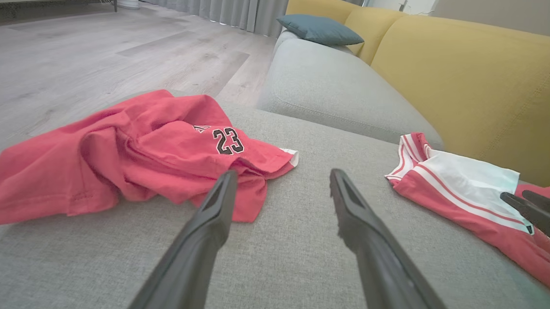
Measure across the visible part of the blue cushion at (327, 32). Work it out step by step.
Physical size ≈ 65.1 cm
Opposite edges: (279, 17), (363, 43)
Apparent size = sqrt((363 - 279)^2 + (43 - 17)^2) = 88 px
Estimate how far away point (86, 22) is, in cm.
183.8
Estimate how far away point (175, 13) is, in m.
3.113
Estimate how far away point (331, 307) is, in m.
0.184
